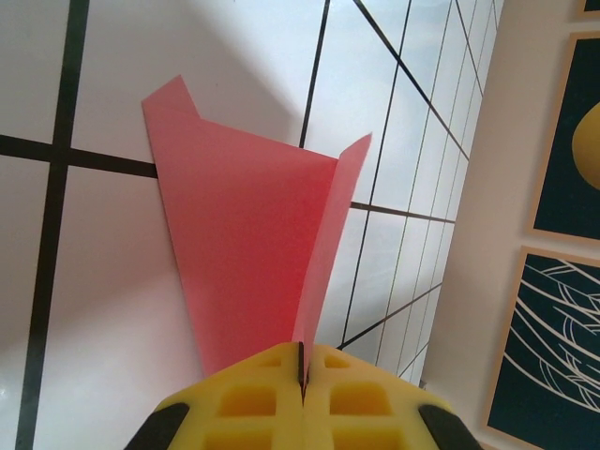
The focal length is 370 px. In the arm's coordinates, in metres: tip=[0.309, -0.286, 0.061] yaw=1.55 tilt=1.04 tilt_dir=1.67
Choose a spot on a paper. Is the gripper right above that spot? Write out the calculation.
Paper: at (244, 234)
Where the gripper would land: (166, 305)
Error right in the image ~ 0.025 m
Error up in the image ~ 0.019 m
Image right, in the arm's axes = (cos(yaw), sin(yaw)) = (cos(1.55), sin(1.55)) = (0.021, 1.000)
Image up, in the arm's axes = (-sin(yaw), cos(yaw)) = (-1.000, 0.021)
Move = error right * image right + error up * image up = 0.025 * (0.021, 1.000) + 0.019 * (-1.000, 0.021) = (-0.018, 0.025) m
Goal = tip + move = (0.309, -0.286) + (-0.018, 0.025) = (0.291, -0.261) m
Distance to move = sqrt((-0.018)**2 + 0.025**2) = 0.031 m
Lined up (within 0.02 m)? 0.031 >= 0.02, so no
